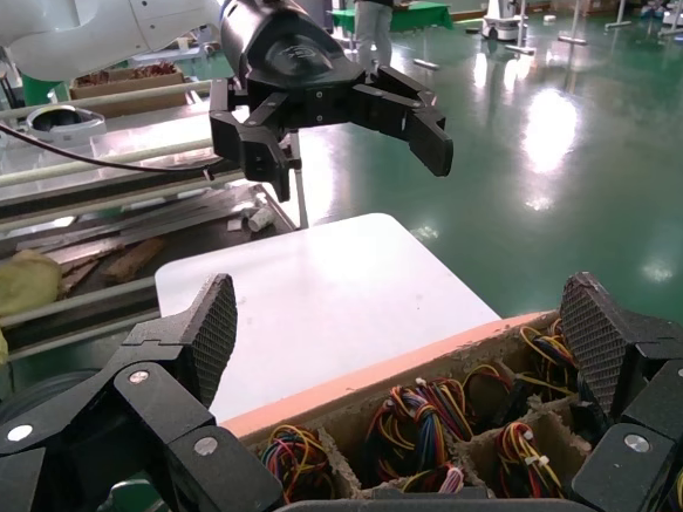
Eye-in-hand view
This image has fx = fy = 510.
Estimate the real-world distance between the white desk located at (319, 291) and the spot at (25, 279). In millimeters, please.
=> roughly 796 mm
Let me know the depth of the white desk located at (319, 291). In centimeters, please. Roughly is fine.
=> 93 cm, roughly.
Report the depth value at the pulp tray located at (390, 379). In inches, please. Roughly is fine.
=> Roughly 18 in.
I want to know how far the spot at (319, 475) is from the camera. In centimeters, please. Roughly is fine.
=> Around 41 cm.
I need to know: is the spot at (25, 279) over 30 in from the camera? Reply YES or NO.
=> YES.
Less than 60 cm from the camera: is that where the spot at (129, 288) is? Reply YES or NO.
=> NO.
